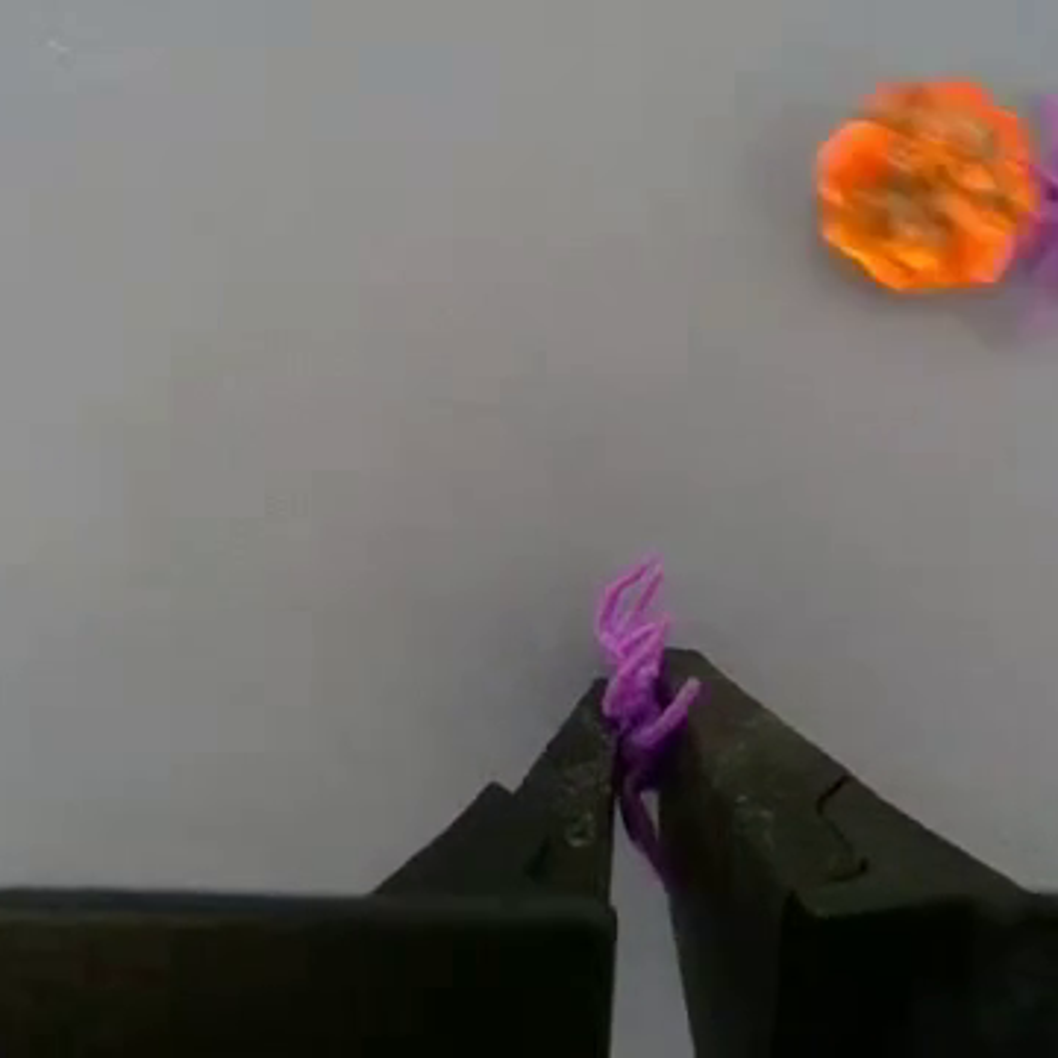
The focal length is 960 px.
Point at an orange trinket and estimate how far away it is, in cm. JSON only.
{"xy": [921, 171], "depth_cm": 10.6}
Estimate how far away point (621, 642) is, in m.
0.106
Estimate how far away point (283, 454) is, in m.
0.111
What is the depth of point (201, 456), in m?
0.111
